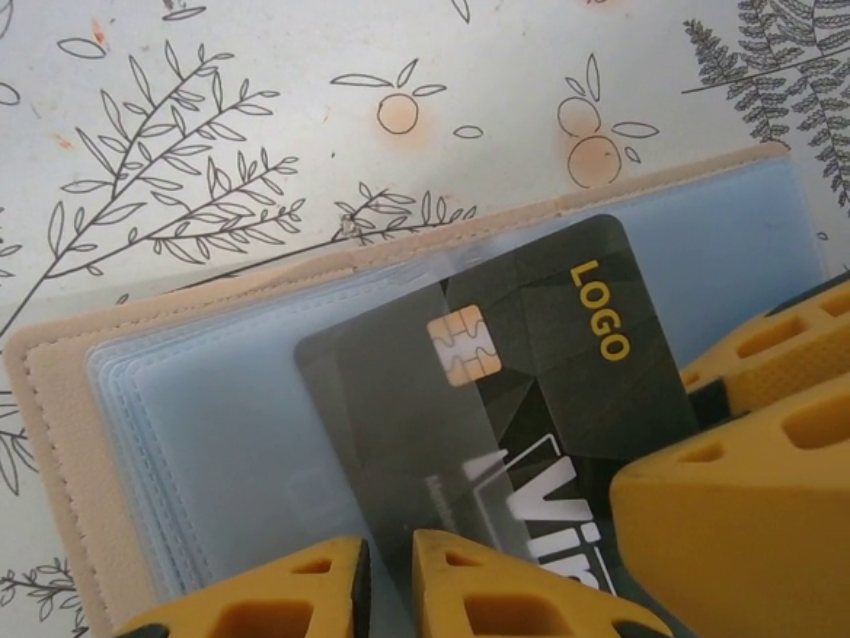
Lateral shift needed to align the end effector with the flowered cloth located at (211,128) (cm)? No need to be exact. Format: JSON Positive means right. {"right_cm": -3}
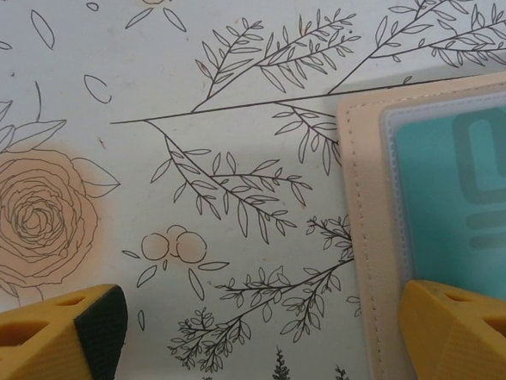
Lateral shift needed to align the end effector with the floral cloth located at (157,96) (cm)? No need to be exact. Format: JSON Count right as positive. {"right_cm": -3}
